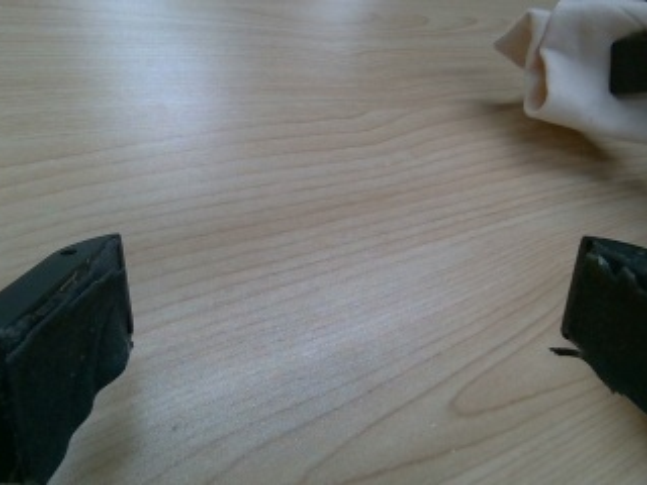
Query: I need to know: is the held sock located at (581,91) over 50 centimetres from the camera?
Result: nope
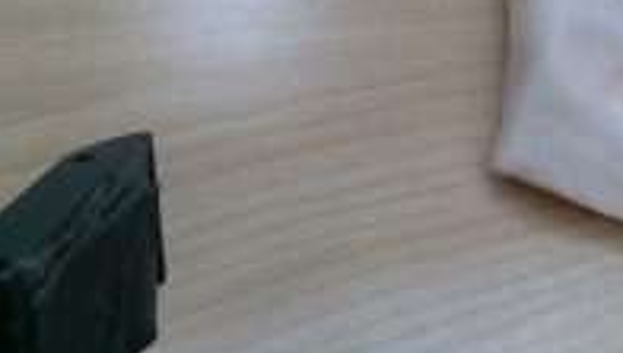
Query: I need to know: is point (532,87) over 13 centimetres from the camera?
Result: yep
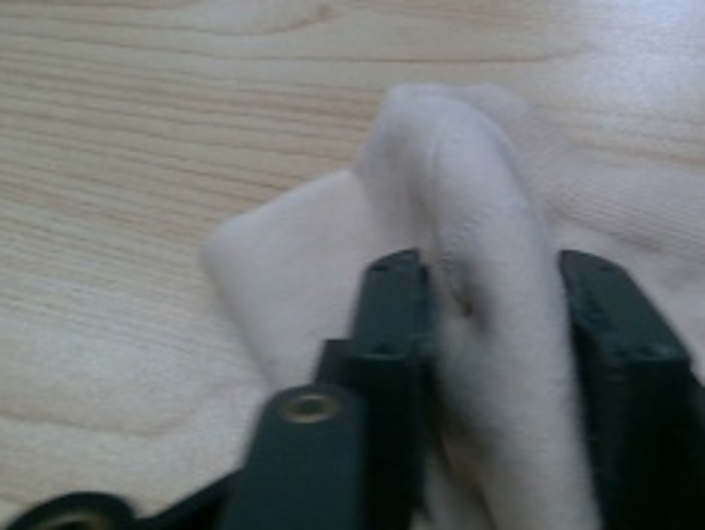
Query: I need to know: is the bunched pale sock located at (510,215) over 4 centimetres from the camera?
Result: yep
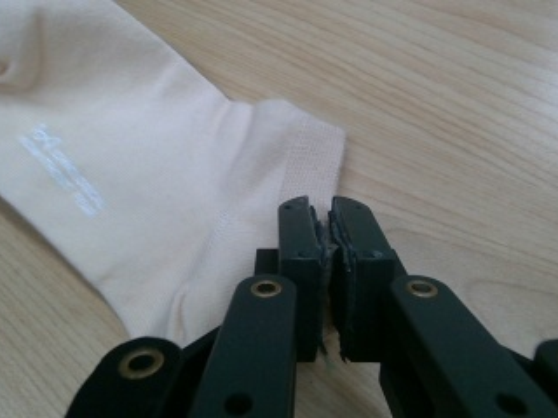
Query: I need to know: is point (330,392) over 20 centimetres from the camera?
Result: nope
